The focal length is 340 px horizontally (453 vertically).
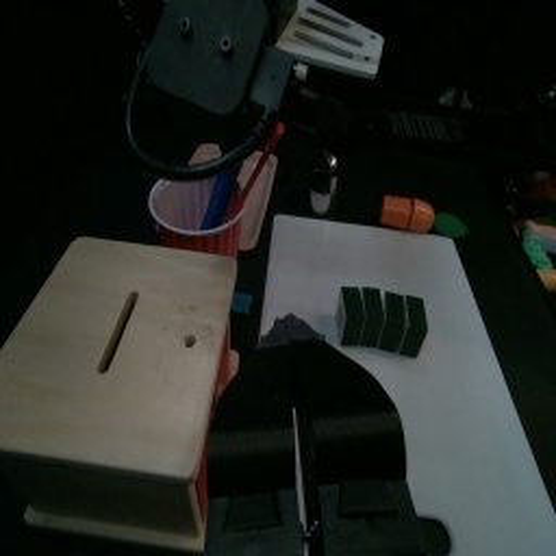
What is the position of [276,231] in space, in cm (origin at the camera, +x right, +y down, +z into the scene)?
(-0.2, -5.7, 48.5)

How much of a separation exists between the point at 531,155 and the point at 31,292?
2.885 feet

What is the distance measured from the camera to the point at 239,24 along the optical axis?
175 mm

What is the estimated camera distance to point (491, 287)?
0.442 metres

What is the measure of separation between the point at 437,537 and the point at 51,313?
326mm

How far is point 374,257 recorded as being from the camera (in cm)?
46.3

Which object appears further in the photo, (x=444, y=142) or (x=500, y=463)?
(x=444, y=142)

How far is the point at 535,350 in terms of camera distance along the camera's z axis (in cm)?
38.3

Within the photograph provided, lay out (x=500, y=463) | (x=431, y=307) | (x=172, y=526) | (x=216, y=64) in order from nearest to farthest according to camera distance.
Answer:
(x=216, y=64), (x=172, y=526), (x=500, y=463), (x=431, y=307)

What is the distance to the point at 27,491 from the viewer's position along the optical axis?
9.55 inches

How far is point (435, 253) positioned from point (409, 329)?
171 millimetres

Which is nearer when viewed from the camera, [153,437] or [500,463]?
[153,437]

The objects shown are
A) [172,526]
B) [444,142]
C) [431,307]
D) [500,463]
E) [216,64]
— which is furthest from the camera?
[444,142]

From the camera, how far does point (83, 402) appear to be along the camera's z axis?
0.682ft

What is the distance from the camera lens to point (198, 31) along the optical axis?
17.6 centimetres

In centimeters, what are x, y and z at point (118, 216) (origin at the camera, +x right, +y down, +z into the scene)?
(-24.1, -7.7, 50.1)

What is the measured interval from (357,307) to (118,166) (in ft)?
1.520

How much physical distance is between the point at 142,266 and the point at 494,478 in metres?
0.336

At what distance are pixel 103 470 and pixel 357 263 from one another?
1.146 feet

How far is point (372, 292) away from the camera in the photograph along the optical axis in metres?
0.368

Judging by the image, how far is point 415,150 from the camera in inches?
26.14

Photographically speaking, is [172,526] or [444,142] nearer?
[172,526]

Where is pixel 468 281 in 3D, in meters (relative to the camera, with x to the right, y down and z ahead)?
(0.255, -0.003, 0.447)
